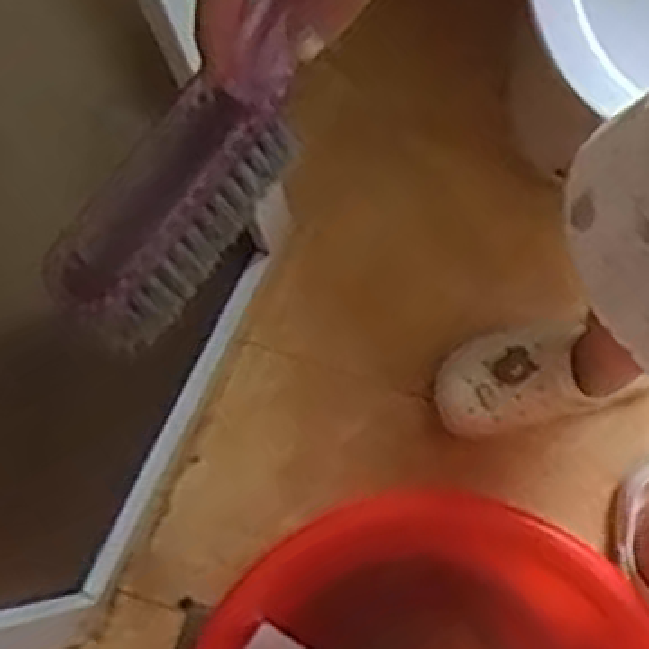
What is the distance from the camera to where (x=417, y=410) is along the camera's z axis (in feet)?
4.142

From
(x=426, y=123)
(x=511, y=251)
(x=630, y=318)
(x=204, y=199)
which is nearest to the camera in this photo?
(x=204, y=199)

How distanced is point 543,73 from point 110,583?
721 mm

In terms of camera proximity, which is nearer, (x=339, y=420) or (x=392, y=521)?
(x=392, y=521)

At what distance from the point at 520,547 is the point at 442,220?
364mm

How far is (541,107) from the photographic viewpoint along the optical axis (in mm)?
1281

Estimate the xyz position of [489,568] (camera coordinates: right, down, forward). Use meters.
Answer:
(0.170, 0.250, 1.205)

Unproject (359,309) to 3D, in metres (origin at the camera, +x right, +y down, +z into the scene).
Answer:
(0.040, -0.018, 1.290)

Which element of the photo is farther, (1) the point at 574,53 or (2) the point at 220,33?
(1) the point at 574,53

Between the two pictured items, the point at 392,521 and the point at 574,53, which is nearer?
the point at 574,53

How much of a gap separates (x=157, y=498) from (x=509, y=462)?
378 mm

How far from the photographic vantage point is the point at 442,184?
49.97 inches

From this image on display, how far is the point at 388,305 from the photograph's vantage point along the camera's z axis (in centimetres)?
129.6

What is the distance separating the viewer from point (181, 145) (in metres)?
0.382

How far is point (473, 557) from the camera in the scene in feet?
3.874

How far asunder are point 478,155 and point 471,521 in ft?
1.321

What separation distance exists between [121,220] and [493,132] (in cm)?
94.9

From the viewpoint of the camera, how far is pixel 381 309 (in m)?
1.298

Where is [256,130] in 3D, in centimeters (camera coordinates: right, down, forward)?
(-2.2, -6.3, 37.0)

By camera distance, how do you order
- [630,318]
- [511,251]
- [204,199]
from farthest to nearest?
[511,251]
[630,318]
[204,199]

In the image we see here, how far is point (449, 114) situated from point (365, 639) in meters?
0.552

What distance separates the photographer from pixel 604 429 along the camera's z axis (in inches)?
49.95

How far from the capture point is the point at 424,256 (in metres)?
1.297
